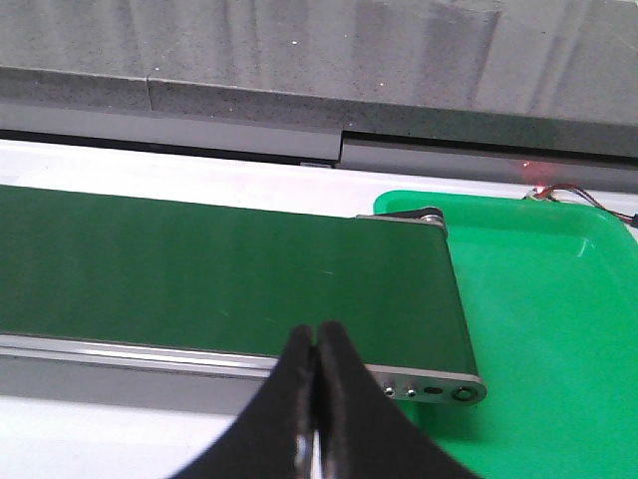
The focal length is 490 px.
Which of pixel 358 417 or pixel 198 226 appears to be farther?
pixel 198 226

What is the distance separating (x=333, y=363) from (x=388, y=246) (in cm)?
31.2

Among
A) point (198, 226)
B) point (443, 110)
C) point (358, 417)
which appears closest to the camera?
point (358, 417)

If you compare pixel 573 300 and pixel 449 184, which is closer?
pixel 573 300

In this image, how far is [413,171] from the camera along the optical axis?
24.33 inches

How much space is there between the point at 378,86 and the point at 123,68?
0.966 ft

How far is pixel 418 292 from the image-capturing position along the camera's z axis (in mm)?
361

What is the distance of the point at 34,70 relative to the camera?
542 millimetres

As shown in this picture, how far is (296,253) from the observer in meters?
0.39

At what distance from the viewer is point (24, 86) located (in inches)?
21.76

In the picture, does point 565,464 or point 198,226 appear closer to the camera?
point 565,464

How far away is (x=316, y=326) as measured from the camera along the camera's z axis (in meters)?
0.33

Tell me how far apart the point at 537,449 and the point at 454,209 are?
251 mm

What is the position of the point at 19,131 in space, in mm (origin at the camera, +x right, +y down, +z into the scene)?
(-361, -118, 604)

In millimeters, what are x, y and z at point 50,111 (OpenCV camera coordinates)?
(-312, -137, 582)

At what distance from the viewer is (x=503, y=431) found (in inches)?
13.86

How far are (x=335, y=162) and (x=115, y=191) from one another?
260 mm

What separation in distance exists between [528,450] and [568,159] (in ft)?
1.26

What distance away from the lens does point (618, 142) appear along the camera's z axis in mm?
567

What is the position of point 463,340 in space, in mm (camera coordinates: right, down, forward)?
(98, 75, 328)

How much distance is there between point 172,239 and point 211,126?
0.24 meters

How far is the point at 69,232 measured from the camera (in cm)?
38.0

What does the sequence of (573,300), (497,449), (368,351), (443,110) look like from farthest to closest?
(443,110) → (573,300) → (497,449) → (368,351)
